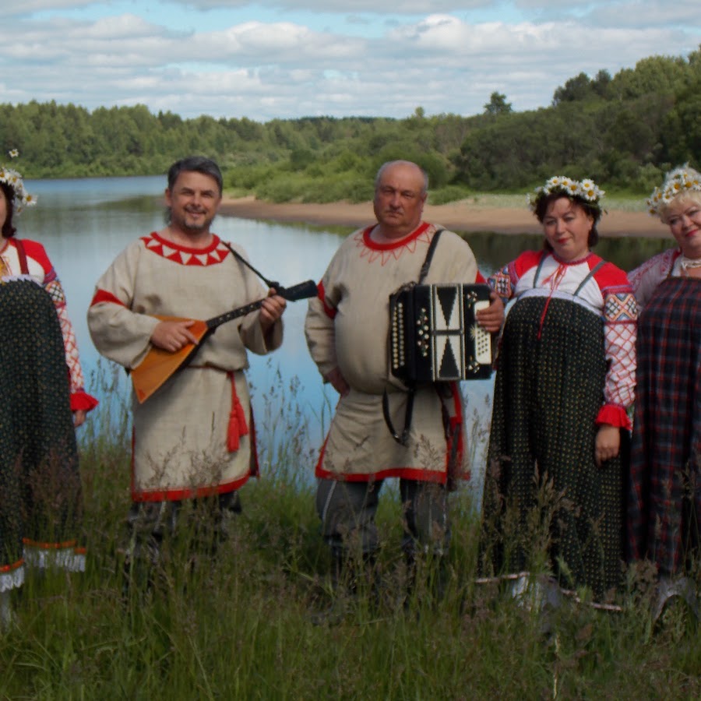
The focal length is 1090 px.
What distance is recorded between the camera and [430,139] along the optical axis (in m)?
47.8

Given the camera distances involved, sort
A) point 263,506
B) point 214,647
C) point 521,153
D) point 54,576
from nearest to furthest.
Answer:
point 214,647 → point 54,576 → point 263,506 → point 521,153

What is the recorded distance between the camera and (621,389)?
3.64 m

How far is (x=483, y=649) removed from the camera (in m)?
2.89

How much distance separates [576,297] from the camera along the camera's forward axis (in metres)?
3.70

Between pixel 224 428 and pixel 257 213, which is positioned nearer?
pixel 224 428

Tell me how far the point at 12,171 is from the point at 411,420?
1682 millimetres

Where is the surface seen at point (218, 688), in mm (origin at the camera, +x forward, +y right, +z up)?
(2842, -343, -878)

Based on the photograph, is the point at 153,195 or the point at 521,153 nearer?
the point at 521,153

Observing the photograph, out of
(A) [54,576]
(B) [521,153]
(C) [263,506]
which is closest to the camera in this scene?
(A) [54,576]

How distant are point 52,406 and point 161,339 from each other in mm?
449

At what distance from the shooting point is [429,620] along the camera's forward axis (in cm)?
310

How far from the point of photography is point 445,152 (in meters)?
46.0

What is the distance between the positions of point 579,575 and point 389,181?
5.01 ft

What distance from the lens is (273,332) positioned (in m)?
3.99

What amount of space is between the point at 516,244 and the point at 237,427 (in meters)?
21.7

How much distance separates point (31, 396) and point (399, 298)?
52.4 inches

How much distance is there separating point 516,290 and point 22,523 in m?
1.91

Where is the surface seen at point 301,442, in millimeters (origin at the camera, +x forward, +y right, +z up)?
(6266, -279, -529)

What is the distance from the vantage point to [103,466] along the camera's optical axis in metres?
5.14

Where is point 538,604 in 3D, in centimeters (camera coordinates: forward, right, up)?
(342, 59, -80)

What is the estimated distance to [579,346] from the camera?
3672 mm

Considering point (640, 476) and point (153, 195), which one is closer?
point (640, 476)
